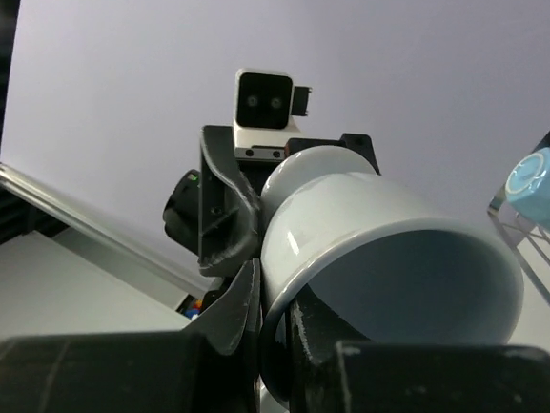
Tell me how far into the scene the surface at (x=22, y=300) sits, measured from the camera. Measure in millimeters. Just the number.

3085

nearer the camera? the surface at (x=40, y=246) or the surface at (x=368, y=44)

surface at (x=368, y=44)

Range to the surface at (x=269, y=132), in millimeters? Just the number.

295

For this image, determine the depth of the surface at (x=345, y=125). Measure in millimeters. Just the number.

604

At what distance from the camera does the surface at (x=543, y=64) appear, in millimeters? Just the number.

505

Camera distance of the surface at (x=424, y=111), in millimeters? Just the number.

566

